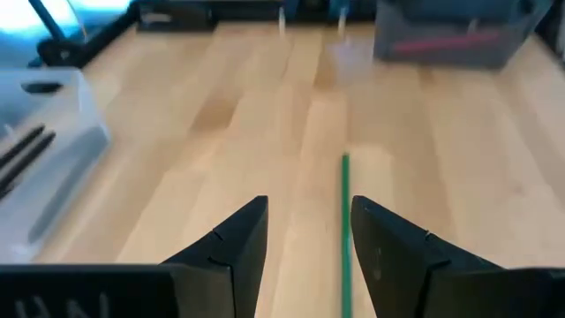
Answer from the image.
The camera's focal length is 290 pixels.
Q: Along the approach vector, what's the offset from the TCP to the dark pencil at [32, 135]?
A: 23.6 cm or so.
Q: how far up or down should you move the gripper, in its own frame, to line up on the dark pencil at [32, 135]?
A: It's 3.2 cm down.
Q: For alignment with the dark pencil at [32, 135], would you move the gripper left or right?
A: The dark pencil at [32, 135]? left.
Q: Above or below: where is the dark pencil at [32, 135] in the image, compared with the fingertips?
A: In the image, the dark pencil at [32, 135] is above the fingertips.
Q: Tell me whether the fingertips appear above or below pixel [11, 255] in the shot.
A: The fingertips appear above pixel [11, 255] in the shot.
